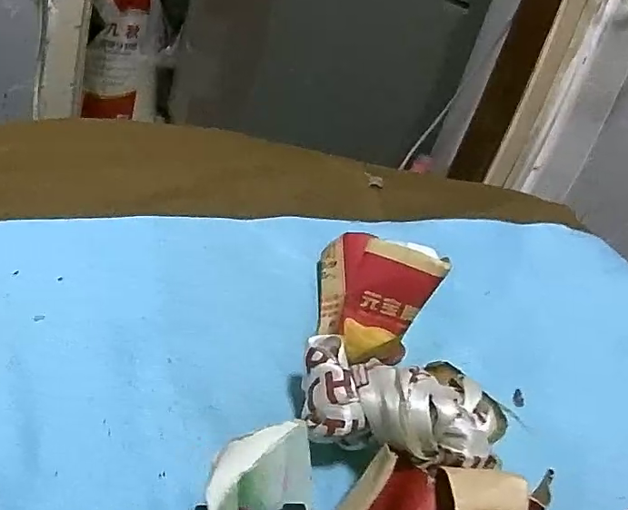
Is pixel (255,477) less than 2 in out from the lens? no
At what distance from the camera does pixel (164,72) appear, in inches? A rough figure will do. 59 in
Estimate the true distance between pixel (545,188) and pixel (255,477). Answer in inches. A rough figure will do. 37 in
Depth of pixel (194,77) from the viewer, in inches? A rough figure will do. 51 in
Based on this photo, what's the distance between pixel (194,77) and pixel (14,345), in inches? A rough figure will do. 50 in
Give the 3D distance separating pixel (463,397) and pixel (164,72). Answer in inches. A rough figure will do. 60 in
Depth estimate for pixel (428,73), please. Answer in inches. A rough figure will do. 46 in
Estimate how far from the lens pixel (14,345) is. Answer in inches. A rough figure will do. 5 in
